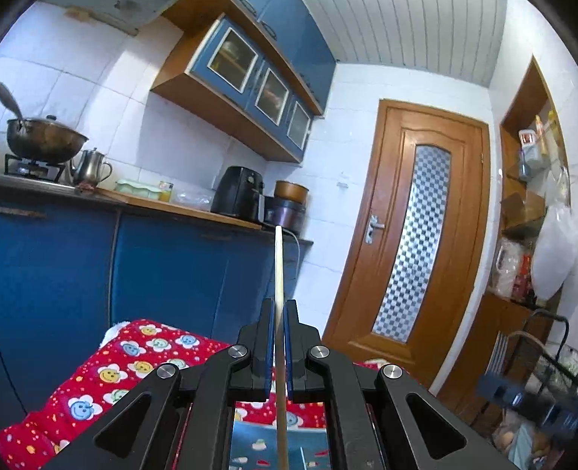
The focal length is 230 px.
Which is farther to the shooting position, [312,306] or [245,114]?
[312,306]

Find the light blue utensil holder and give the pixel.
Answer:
(248, 450)

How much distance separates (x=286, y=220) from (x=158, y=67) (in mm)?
1155

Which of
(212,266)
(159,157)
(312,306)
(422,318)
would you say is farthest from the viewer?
(312,306)

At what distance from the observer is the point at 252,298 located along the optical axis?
1.11m

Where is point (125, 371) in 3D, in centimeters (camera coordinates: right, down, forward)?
(-21.1, 17.4, 20.5)

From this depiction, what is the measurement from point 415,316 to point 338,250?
67.5 centimetres

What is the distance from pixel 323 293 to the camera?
150.2cm

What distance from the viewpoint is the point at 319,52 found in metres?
1.31

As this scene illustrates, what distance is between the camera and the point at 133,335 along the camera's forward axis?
29.1cm

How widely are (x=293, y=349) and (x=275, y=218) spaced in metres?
1.34

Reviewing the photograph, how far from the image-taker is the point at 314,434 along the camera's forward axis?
4.53 inches

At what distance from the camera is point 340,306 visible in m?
1.44

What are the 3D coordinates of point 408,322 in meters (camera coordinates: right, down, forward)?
(0.756, 0.538, 1.253)

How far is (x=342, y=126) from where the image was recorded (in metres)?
1.55

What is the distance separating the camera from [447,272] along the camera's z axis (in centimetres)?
117.4

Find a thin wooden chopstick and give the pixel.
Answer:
(279, 288)

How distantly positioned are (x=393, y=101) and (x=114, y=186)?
183.1 cm

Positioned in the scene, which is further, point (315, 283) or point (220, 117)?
point (315, 283)
